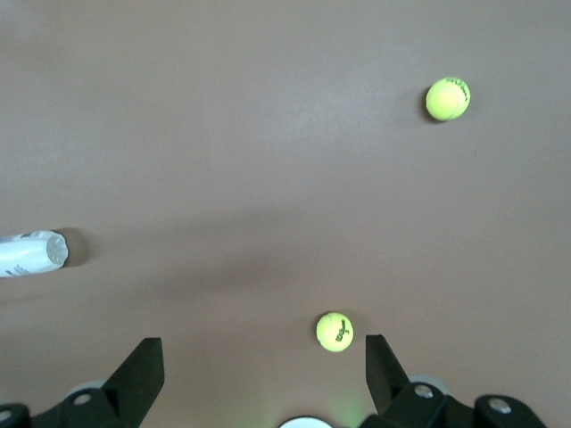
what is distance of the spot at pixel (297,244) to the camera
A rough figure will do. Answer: about 65 cm
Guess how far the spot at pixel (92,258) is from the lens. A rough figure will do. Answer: about 66 cm
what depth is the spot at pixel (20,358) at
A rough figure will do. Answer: about 69 cm
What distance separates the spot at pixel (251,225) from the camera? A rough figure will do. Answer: about 64 cm
